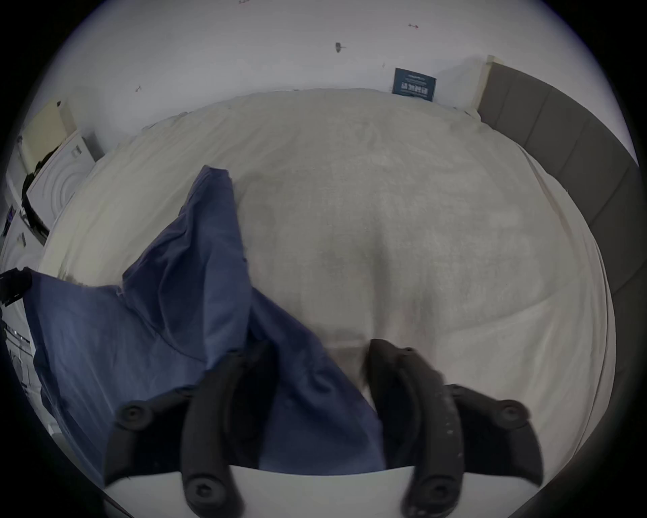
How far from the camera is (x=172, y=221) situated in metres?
0.157

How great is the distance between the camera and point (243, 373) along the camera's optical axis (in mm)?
71

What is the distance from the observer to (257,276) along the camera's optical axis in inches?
5.00

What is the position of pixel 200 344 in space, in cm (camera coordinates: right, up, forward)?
(-9.0, -6.2, 11.2)

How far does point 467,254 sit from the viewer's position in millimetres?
132

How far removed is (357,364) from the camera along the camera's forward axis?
99 millimetres

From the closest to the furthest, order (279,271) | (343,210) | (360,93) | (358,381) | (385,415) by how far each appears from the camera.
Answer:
1. (385,415)
2. (358,381)
3. (279,271)
4. (343,210)
5. (360,93)

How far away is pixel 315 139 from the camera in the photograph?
223mm

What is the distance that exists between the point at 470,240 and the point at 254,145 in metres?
0.281

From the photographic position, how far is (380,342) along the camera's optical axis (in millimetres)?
100

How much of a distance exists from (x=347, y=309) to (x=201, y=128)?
19.25 inches

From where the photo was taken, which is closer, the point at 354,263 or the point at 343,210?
the point at 354,263

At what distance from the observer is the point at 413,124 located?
0.903 feet

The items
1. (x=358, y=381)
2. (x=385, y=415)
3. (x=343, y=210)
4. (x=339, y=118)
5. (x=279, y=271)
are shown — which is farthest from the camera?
(x=339, y=118)

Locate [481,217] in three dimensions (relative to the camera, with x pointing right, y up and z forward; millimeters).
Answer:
(165, 44, 152)

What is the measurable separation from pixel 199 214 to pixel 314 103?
389 mm

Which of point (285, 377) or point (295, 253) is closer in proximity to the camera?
point (285, 377)

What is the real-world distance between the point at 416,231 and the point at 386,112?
329mm

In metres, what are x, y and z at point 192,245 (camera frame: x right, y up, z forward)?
(-0.109, 0.012, 0.134)

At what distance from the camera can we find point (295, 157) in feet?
0.652

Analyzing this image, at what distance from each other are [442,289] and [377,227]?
0.224 feet

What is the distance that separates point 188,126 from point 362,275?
583mm

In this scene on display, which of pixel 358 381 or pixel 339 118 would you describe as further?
pixel 339 118
